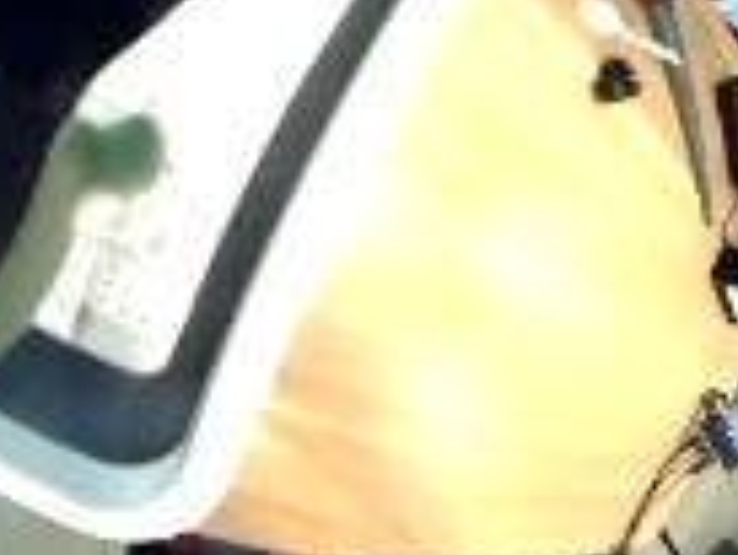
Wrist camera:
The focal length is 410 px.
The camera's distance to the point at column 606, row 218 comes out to 34.5 centimetres.
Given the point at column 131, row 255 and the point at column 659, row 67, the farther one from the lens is the point at column 659, row 67.
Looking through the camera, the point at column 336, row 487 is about 32.7 centimetres away.
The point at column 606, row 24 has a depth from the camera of 28.3 centimetres.
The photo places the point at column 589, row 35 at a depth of 28.9 centimetres.
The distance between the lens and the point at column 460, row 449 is 35.6 centimetres.
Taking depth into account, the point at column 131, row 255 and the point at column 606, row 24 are 43.0 centimetres apart.
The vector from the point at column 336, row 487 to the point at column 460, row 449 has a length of 11.1 centimetres.
